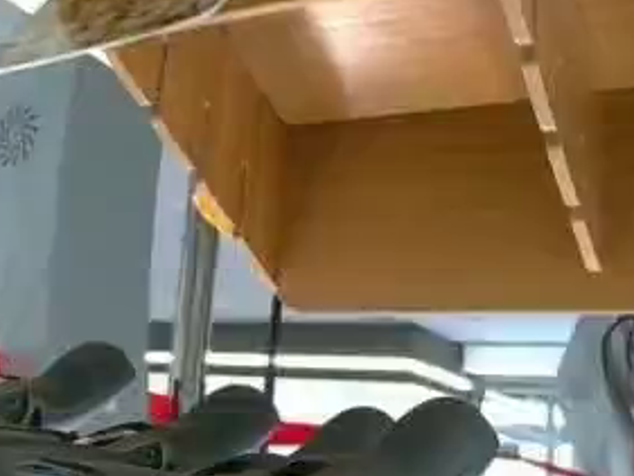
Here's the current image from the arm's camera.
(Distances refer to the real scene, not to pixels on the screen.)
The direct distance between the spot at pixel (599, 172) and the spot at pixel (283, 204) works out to 9.4 cm.
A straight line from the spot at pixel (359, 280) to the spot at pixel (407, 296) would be 1.5 cm long.
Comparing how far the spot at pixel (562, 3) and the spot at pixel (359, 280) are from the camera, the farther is the spot at pixel (359, 280).
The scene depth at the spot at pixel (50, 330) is 121.3 cm.
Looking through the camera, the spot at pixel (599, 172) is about 25.8 cm away.
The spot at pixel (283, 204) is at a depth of 30.4 cm.
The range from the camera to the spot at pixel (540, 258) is 26.9 cm.
